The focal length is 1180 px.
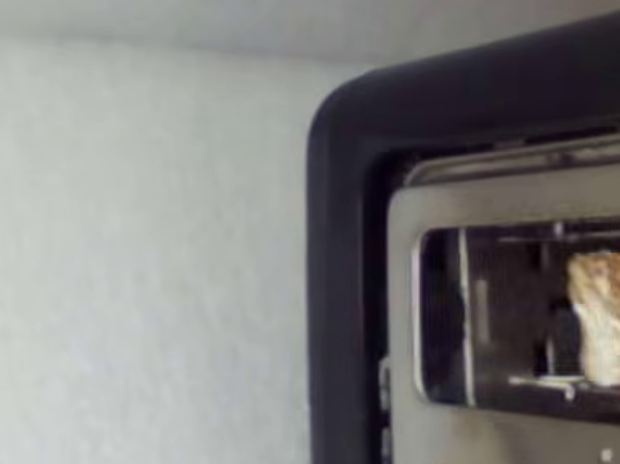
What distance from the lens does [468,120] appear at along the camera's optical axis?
0.361m

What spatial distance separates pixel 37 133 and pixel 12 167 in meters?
0.021

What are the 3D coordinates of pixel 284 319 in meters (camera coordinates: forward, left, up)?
(0.538, 0.012, -0.040)

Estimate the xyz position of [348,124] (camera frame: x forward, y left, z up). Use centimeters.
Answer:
(40.5, -1.3, 3.7)

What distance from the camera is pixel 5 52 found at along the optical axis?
517mm

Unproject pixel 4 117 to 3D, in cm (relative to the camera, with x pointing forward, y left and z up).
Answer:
(50.4, 12.8, 4.8)

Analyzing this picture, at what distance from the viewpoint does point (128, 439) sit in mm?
475

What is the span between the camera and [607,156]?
0.313 metres

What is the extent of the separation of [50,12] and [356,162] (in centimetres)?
17.9

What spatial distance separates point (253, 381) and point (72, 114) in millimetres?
140

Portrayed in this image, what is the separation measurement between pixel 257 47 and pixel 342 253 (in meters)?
0.202

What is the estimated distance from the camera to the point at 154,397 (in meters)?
0.488

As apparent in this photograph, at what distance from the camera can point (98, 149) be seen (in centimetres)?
52.1

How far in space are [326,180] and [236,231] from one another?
0.455ft

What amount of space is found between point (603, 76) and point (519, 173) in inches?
1.44

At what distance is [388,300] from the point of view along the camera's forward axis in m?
0.398

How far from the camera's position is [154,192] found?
52.8 cm

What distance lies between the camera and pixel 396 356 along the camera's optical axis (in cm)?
37.9
